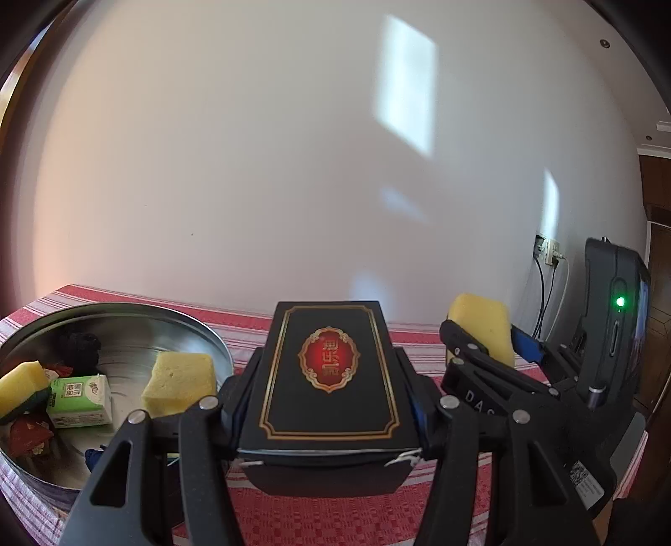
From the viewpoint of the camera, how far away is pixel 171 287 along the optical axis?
442mm

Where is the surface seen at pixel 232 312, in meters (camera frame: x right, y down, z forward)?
(-0.183, 0.048, 0.464)

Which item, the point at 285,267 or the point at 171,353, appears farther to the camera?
the point at 285,267

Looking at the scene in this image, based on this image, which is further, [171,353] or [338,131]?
[338,131]

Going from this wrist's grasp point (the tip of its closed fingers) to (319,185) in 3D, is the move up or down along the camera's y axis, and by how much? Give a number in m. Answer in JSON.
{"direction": "up", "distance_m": 0.217}

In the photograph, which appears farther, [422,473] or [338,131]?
[338,131]

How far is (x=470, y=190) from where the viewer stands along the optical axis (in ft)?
1.61

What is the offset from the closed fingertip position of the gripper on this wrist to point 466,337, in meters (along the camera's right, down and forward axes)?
(0.086, -0.003, 0.014)

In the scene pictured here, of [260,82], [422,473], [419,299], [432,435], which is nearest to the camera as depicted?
[432,435]

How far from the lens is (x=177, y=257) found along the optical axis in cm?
42.8

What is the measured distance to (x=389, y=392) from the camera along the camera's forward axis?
85 millimetres

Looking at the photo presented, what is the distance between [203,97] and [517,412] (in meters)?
0.57

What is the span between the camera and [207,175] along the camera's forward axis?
40.0cm

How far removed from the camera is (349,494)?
3.08 inches

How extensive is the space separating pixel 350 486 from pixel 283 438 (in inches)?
1.36

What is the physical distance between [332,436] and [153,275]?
506mm

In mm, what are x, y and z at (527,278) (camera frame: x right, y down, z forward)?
(565, -23, 580)

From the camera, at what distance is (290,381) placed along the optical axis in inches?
3.54

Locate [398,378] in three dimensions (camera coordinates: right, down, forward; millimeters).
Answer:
(26, 35, 92)

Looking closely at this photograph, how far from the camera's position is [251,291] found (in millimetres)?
475

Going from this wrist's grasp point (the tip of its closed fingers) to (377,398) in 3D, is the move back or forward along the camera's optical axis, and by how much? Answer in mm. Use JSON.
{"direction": "back", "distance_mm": 47}

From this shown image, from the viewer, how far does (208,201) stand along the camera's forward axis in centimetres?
41.4

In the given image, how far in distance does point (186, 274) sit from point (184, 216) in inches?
4.35

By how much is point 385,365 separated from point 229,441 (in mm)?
65

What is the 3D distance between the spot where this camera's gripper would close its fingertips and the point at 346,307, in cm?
2.6

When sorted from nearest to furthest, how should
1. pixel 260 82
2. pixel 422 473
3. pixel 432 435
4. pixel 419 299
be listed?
pixel 432 435 → pixel 422 473 → pixel 260 82 → pixel 419 299

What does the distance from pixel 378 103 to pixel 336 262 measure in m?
0.34
